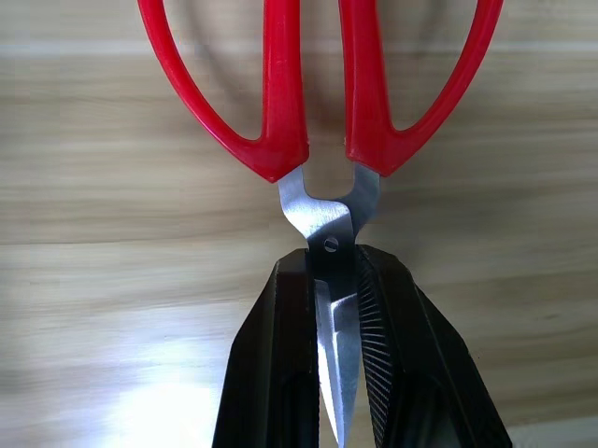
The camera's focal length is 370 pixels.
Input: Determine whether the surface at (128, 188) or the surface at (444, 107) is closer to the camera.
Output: The surface at (444, 107) is closest.
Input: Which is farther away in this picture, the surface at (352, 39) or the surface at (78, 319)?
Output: The surface at (78, 319).
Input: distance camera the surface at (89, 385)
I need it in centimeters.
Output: About 12.4cm.
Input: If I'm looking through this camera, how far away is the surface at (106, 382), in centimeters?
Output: Maybe 12.5cm.
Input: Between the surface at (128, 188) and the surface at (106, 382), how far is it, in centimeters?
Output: About 6.7cm apart.
